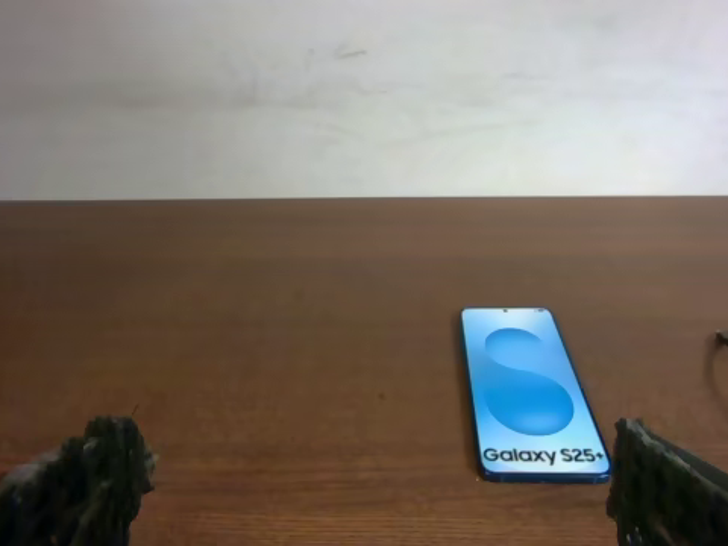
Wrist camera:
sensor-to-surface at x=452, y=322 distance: 40.2 centimetres
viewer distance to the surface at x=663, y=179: 58.9 centimetres
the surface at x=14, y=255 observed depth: 53.2 centimetres
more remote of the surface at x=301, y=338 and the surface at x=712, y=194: The surface at x=712, y=194
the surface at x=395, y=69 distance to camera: 54.5 centimetres
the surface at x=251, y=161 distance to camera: 61.1 centimetres
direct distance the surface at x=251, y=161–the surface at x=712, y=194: 57.8 centimetres
